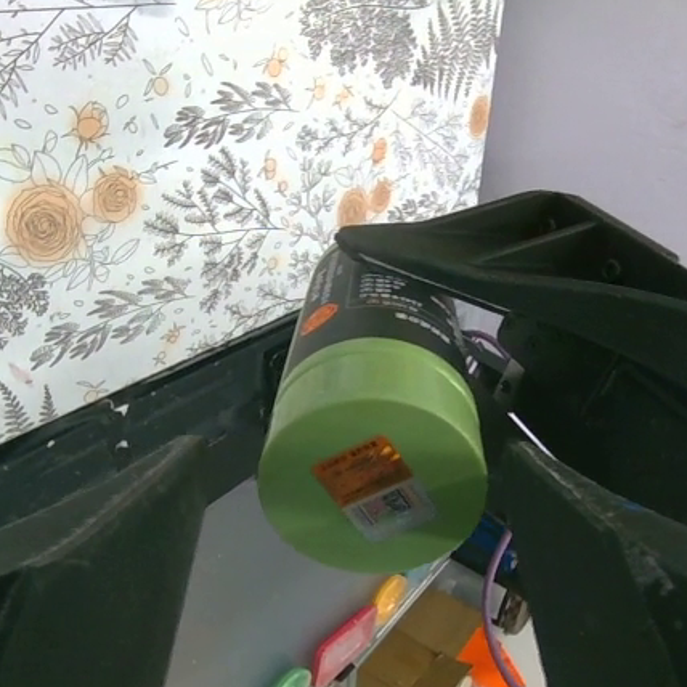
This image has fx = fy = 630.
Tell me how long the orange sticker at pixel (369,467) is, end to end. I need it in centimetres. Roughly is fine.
approximately 2 centimeters
